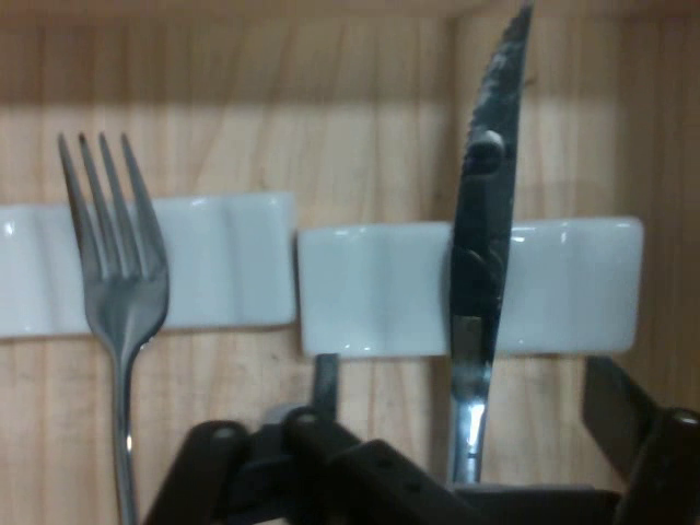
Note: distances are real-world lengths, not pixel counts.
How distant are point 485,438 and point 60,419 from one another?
15.2cm

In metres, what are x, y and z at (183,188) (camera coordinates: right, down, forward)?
(-0.059, -0.026, 0.233)

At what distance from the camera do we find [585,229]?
20.8 centimetres

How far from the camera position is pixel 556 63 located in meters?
0.229

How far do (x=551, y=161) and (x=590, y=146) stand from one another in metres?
0.014

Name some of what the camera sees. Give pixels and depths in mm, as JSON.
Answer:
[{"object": "fork", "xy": [119, 283], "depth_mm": 215}, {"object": "knife", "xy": [481, 264], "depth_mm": 208}]

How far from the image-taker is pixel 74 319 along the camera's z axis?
0.717 feet

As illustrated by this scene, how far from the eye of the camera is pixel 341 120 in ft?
0.754

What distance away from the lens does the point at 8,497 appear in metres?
0.242

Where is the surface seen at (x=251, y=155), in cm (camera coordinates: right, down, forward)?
(-3.5, -3.7, 23.1)

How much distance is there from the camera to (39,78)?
0.233m

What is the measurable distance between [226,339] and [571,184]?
13.2cm

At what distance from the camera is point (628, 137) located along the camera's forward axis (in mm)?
229

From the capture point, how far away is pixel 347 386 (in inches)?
9.29

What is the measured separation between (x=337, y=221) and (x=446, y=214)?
38 mm
